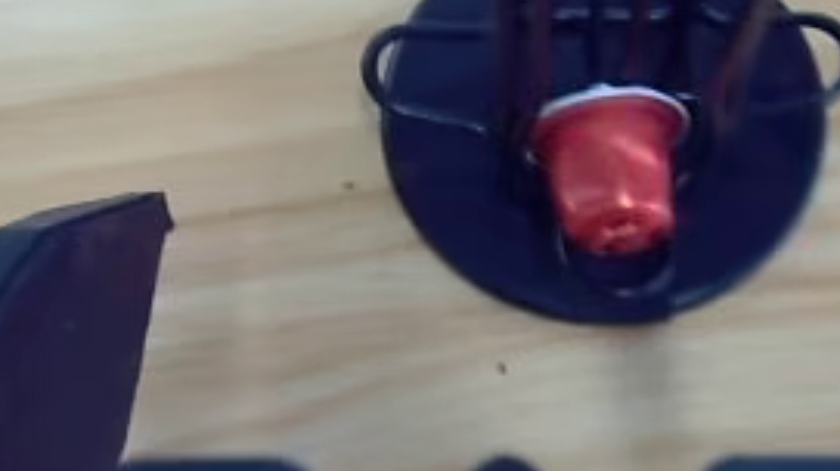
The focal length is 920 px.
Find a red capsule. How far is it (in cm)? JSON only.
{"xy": [602, 165], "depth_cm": 18.6}
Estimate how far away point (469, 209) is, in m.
0.221
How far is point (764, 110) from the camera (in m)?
0.219
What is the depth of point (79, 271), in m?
0.094
